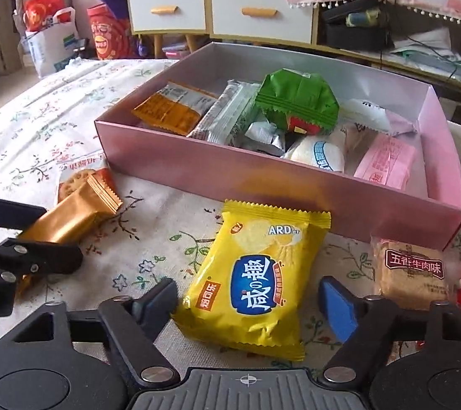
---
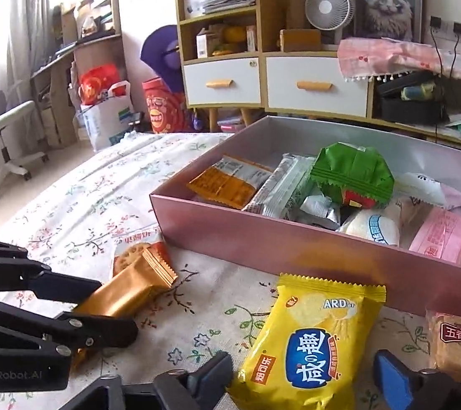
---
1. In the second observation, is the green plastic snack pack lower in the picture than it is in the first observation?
Yes.
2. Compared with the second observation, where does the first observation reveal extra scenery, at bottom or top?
Bottom.
